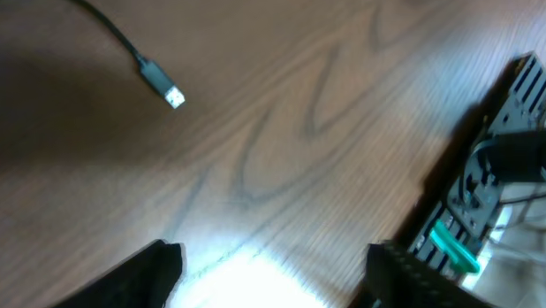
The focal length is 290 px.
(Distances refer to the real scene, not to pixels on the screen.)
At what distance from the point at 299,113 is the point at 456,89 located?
0.247 m

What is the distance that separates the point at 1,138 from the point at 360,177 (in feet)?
1.012

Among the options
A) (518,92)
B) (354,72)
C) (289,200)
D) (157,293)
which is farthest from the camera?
(518,92)

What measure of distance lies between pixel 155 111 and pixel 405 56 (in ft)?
0.988

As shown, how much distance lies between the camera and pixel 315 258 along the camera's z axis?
28.2 centimetres

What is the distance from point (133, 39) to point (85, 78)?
5.0 centimetres

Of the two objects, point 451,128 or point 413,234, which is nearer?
point 413,234

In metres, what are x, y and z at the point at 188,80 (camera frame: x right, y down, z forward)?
(-0.074, -0.064, 0.252)

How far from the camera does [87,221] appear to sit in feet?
0.700

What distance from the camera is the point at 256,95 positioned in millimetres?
275

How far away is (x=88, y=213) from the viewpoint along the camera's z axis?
21.4 cm

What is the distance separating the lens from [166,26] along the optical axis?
0.249 meters

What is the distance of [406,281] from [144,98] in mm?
229

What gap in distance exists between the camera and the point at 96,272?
212mm

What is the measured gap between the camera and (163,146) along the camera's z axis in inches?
9.40

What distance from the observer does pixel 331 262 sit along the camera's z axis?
11.35 inches

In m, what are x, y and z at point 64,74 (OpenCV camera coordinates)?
(-0.158, -0.060, 0.217)

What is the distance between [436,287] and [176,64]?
0.809 ft

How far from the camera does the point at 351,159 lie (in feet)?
1.015

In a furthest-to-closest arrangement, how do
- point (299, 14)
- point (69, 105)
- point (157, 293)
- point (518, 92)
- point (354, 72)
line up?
point (518, 92), point (354, 72), point (299, 14), point (69, 105), point (157, 293)

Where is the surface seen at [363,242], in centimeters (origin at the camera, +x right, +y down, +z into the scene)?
(9.7, 9.5, 30.5)

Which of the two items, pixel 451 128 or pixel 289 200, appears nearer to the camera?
pixel 289 200

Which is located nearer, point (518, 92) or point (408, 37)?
point (408, 37)
